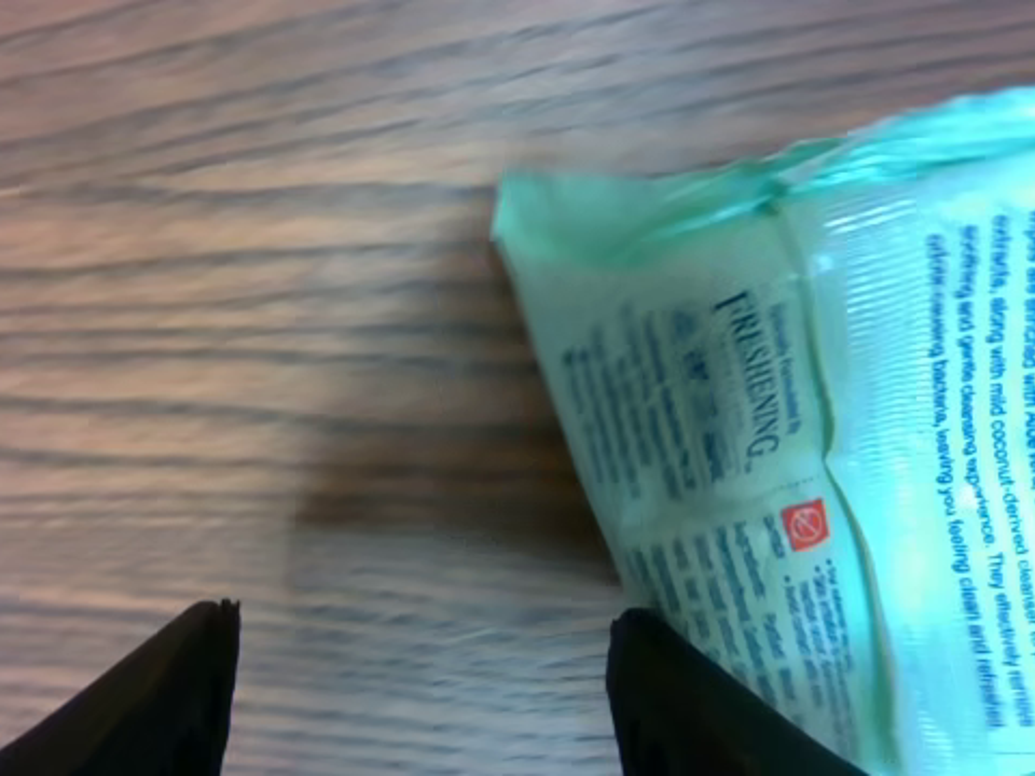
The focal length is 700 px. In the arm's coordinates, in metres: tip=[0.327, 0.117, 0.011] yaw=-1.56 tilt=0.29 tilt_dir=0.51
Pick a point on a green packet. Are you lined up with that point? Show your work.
Green packet: pixel (824, 313)
Going straight down, the gripper lands at: (443, 580)
Offset right in the image ≈ 0.051 m
Offset up in the image ≈ 0.043 m
Image right, in the arm's axes = (cos(yaw), sin(yaw)) = (cos(-1.56), sin(-1.56)) = (0.011, -1.000)
Image up, in the arm's axes = (-sin(yaw), cos(yaw)) = (1.000, 0.011)
Move = offset right × image right + offset up × image up = 0.051 × (0.011, -1.000) + 0.043 × (1.000, 0.011) = (0.044, -0.051) m
New position = tip + move = (0.327, 0.117) + (0.044, -0.051) = (0.371, 0.066) m
Distance to move = √(0.044² + (-0.051)²) = 0.067 m
Lined up (within 0.02 m)? 0.067 ≥ 0.02, so no
